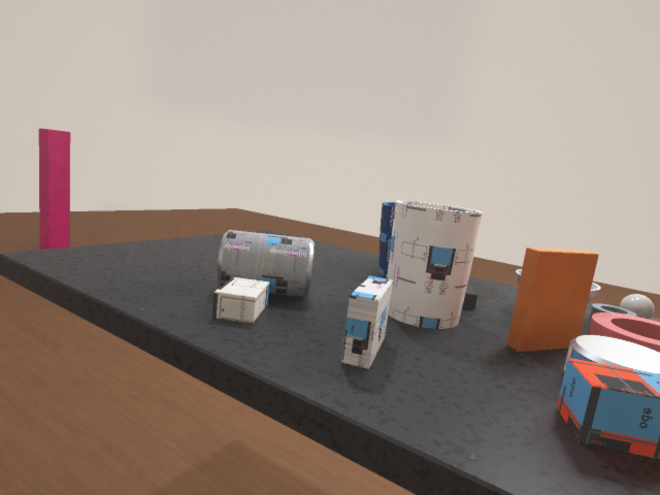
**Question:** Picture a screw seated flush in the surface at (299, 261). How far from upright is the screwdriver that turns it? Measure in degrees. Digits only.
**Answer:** 66

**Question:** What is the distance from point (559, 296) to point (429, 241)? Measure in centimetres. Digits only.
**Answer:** 14

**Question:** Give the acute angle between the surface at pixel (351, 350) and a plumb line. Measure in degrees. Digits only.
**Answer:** 0

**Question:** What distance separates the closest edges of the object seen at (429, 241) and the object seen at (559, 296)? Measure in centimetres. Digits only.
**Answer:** 6

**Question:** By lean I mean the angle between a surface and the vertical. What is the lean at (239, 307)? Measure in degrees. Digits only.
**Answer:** 0

